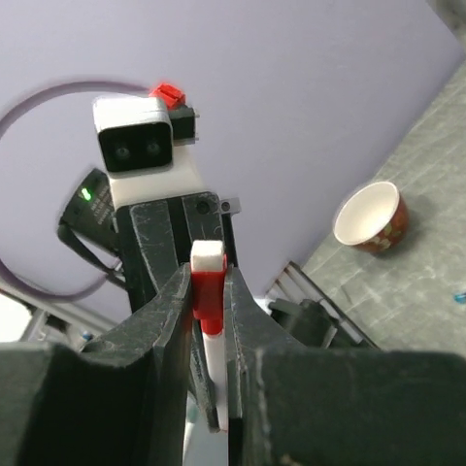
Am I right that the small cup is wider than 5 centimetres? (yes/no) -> Yes
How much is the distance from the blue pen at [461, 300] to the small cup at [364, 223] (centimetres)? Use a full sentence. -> From the blue pen at [461, 300] to the small cup at [364, 223] it is 20 centimetres.
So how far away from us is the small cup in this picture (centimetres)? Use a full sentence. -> In this image, the depth of the small cup is roughly 62 centimetres.
